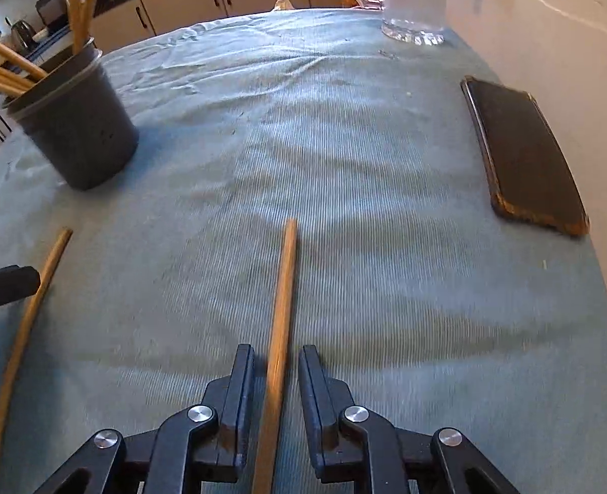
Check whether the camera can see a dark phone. Yes.
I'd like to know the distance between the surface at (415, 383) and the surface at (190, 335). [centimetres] Roughly 10.4 cm in a straight line.
